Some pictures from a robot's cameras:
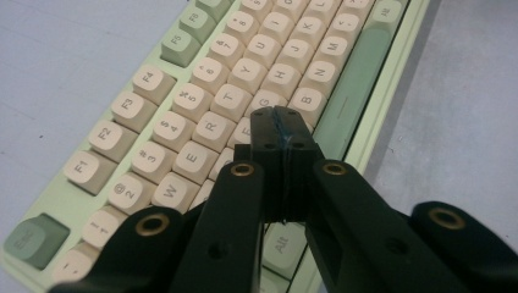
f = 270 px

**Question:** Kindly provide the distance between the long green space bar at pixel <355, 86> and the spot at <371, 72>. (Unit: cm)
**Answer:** 1.3 cm.

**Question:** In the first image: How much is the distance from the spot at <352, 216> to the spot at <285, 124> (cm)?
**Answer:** 4.7 cm.

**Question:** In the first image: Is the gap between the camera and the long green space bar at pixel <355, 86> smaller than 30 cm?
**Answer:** Yes.

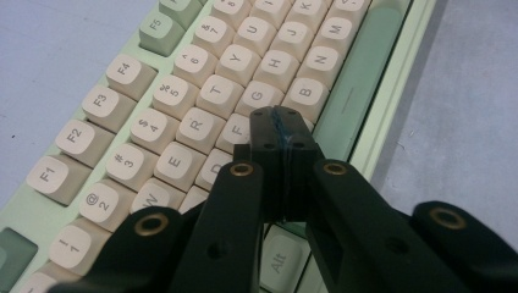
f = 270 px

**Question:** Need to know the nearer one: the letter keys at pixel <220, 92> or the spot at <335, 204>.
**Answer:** The spot at <335, 204>.

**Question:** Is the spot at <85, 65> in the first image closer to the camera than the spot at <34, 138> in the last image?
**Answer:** No.

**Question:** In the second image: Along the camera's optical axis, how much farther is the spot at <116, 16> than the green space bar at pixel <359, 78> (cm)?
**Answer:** 8.1 cm.

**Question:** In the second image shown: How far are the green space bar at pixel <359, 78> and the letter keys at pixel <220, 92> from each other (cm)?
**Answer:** 6.3 cm.

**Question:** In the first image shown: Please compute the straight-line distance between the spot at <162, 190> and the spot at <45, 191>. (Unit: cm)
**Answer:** 6.5 cm.

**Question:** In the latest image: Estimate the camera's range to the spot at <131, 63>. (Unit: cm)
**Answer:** 12.7 cm.

